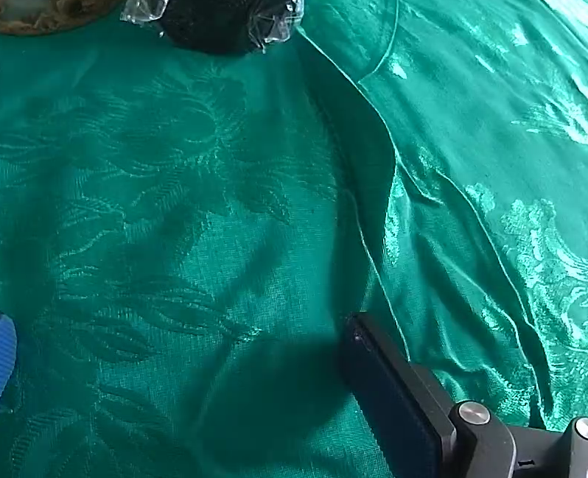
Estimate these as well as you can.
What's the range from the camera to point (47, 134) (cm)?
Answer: 14.0 centimeters.
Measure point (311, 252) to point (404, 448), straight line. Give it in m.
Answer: 0.068 meters.
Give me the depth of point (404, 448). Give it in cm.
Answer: 8.3 centimeters.
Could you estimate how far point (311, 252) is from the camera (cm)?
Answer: 13.6 centimeters.
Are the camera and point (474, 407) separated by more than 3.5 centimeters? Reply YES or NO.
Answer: YES.
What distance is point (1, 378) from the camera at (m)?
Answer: 0.088 meters.
